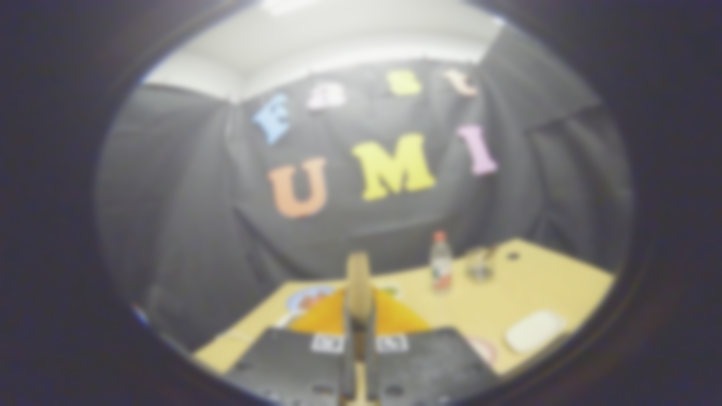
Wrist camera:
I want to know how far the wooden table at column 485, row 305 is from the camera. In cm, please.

34.8

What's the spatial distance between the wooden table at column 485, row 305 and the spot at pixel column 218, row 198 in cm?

124.0

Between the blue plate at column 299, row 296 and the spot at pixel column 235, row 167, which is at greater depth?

spot at pixel column 235, row 167

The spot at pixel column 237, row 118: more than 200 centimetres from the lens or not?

No.

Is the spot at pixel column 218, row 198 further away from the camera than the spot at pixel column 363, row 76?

No.

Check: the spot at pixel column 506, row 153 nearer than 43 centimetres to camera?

No.

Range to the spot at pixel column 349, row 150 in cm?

88.5

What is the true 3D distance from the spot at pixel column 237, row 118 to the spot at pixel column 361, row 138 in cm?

91.0

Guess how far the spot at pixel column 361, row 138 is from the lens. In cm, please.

88.0

